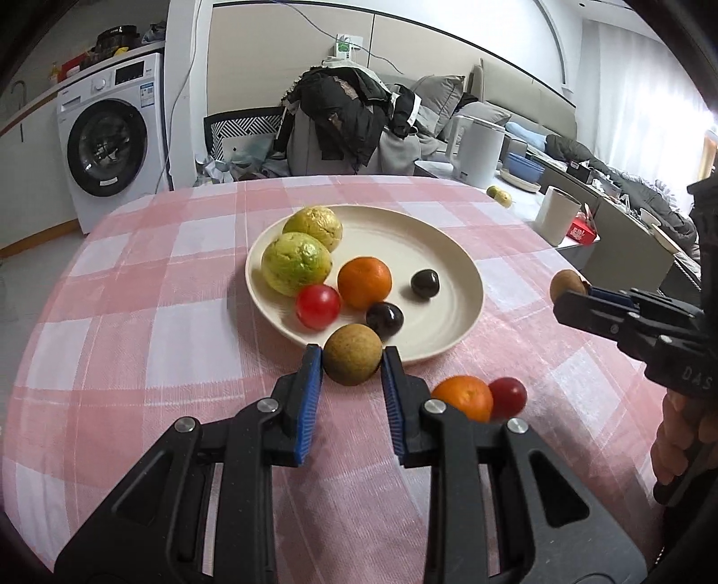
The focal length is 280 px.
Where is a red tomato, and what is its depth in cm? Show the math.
Pixel: (317, 307)
Opposite edges: (318, 284), (318, 331)
Size in pixels = 331 − 284 = 47 px
Physical size ≈ 3.2 cm
Depth = focal length × physical size ÷ size in pixels = 280 × 3.2 ÷ 47 = 19.1 cm
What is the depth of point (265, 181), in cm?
40.8
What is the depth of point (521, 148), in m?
1.341
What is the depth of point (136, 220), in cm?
29.1
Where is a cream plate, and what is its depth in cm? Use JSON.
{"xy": [453, 265], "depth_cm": 25.5}
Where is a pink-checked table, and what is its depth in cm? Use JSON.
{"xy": [135, 315], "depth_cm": 18.0}
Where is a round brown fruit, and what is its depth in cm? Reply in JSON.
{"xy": [352, 355], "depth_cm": 11.2}
